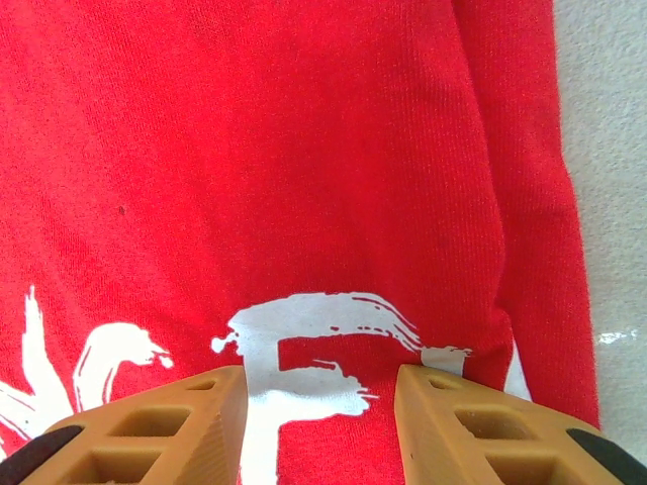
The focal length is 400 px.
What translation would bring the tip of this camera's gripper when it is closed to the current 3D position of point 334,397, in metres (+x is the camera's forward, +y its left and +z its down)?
(0.000, -0.002, 0.003)

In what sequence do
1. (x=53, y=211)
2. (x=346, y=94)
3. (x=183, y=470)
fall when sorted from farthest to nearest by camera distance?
(x=53, y=211) > (x=346, y=94) > (x=183, y=470)

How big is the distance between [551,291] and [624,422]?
33 millimetres

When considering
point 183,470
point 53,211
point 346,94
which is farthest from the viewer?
point 53,211

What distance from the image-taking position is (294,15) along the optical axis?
0.242 feet

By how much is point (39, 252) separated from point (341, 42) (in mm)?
96

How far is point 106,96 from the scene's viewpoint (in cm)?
9.1

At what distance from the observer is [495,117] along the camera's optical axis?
7.1 cm

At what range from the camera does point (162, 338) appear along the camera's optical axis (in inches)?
4.13

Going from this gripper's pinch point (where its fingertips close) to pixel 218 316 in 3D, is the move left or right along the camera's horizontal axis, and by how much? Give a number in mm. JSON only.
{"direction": "left", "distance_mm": 26}

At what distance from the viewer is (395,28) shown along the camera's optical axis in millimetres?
69

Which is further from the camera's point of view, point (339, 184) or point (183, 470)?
point (339, 184)

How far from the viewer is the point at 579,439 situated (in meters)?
0.061

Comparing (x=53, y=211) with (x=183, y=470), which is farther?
(x=53, y=211)

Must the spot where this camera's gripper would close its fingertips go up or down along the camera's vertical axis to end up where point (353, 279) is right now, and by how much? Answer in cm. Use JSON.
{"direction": "up", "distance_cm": 2.6}

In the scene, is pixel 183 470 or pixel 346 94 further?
pixel 346 94

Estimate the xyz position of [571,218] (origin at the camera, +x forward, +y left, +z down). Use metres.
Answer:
(0.072, -0.045, -0.004)

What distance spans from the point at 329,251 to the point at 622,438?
7.2 cm

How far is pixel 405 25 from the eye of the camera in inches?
2.71

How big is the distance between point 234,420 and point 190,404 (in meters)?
0.014

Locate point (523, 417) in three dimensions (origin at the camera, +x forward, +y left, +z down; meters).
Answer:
(0.068, -0.035, 0.031)

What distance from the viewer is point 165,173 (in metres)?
0.093

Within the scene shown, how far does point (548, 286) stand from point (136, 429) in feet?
0.264

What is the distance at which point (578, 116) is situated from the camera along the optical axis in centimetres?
6.9

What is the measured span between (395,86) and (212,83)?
38mm

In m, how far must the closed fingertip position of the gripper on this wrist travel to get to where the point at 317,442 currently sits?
0.015

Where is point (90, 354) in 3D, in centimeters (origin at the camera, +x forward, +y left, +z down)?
(11.5, 6.7, 3.3)
